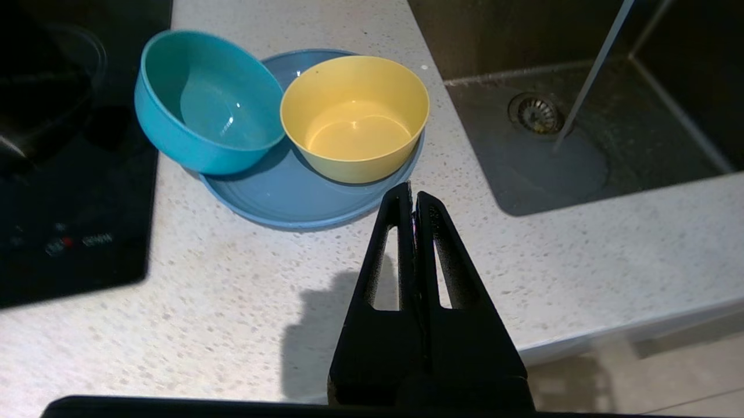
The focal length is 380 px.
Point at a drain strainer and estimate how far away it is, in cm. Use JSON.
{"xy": [533, 111], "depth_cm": 61.2}
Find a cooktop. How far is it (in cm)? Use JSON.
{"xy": [78, 155], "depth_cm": 34.0}
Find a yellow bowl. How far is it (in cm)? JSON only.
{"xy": [355, 103], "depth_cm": 34.7}
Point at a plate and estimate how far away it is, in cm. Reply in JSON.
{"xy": [280, 195], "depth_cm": 31.2}
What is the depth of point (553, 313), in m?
0.279
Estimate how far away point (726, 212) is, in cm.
32.2
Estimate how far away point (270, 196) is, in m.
0.311
